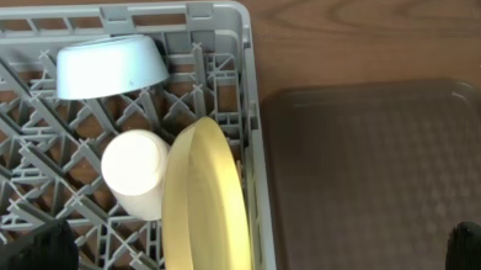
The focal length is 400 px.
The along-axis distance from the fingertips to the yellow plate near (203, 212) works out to 17.2 cm.
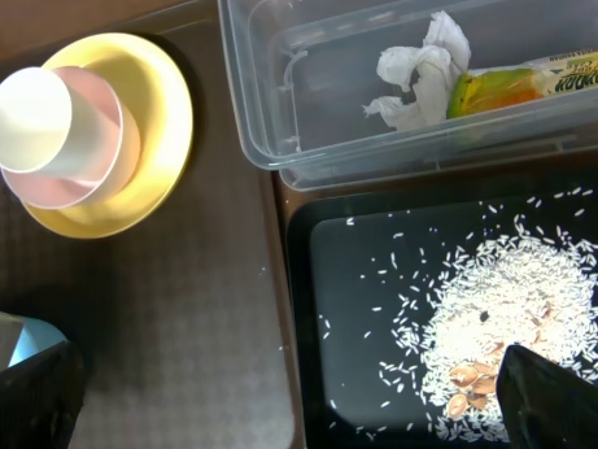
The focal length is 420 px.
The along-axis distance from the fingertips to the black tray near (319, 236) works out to 22.4 cm.
